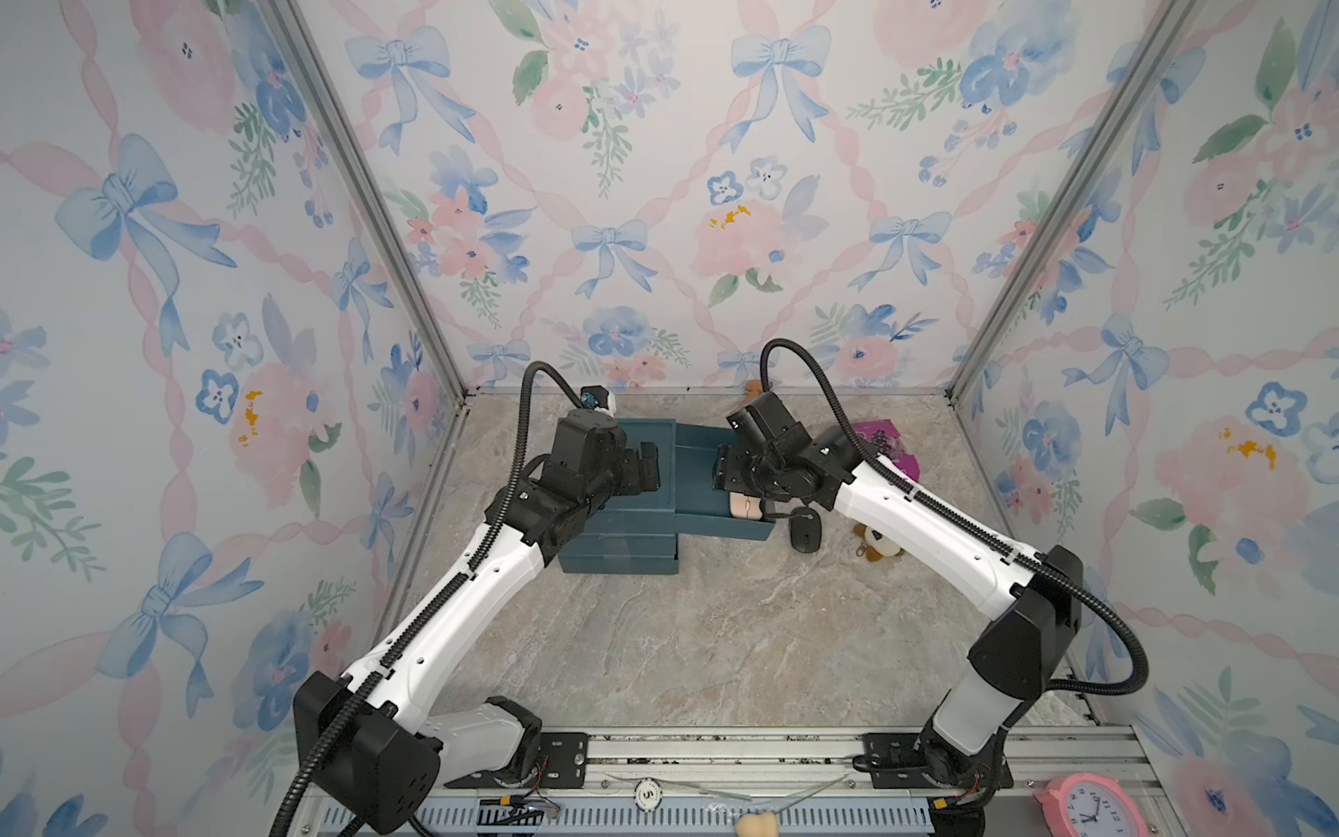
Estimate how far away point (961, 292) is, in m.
1.070
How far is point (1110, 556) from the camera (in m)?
0.827
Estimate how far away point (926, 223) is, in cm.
96.1
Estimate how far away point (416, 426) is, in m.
1.100
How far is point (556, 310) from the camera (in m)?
1.111
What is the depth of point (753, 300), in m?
1.088
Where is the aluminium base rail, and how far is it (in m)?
(819, 768), 0.767 m
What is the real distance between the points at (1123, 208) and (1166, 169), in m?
0.067
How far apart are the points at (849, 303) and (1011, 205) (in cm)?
31.5
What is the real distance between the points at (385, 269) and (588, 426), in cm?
68.9
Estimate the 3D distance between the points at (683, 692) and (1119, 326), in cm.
89.7
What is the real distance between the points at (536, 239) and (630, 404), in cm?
40.5
